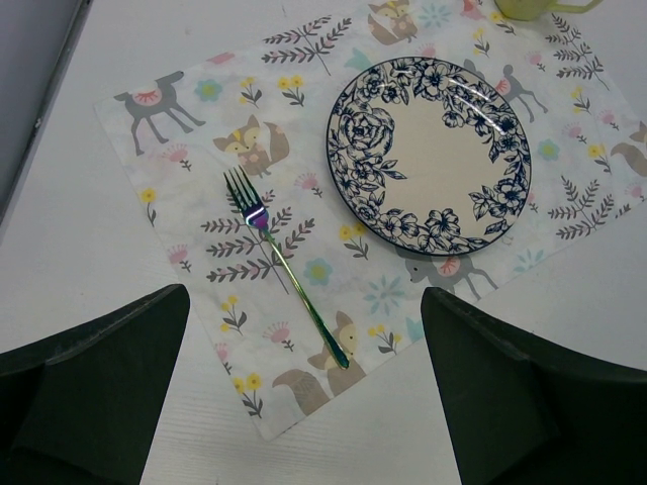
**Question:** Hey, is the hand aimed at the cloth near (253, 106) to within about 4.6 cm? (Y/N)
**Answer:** N

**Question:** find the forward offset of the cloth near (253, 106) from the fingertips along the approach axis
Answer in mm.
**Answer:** 282

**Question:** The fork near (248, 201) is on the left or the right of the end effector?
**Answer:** left

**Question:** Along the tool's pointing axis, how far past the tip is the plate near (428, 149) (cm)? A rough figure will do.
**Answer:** 26

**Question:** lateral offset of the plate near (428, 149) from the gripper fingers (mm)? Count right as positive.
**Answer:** 118

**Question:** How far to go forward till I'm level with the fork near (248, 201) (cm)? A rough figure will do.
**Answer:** 19

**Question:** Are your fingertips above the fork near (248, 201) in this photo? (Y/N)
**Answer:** N

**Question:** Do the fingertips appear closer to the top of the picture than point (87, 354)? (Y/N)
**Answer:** Y

